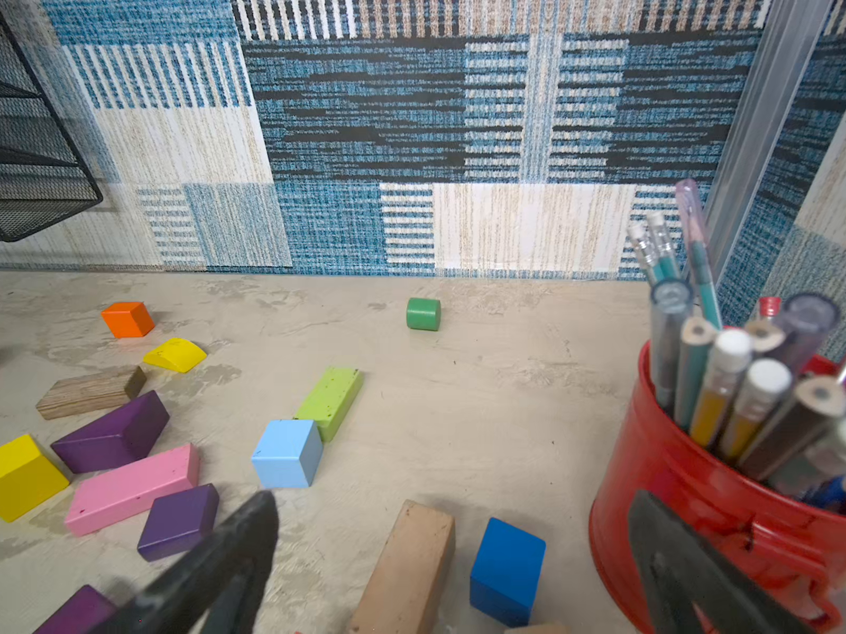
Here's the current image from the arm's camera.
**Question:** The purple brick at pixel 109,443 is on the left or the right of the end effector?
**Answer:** Left

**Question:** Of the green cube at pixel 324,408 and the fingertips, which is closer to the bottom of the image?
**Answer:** The fingertips

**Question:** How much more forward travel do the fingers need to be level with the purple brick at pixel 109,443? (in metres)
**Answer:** 0.111 metres

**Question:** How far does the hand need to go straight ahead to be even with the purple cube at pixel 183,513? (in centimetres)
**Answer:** 7.3 centimetres

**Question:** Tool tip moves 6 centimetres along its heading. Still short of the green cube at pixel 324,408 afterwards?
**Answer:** Yes

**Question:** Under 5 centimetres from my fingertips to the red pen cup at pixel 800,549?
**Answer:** No

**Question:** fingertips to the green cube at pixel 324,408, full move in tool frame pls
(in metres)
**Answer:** Left by 0.100 metres, then down by 0.092 metres, then forward by 0.149 metres

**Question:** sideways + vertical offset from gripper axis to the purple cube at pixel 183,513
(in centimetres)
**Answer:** Left by 15.9 centimetres, then down by 10.1 centimetres

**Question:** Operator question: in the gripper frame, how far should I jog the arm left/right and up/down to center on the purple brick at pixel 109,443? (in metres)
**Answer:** Left by 0.231 metres, then down by 0.089 metres

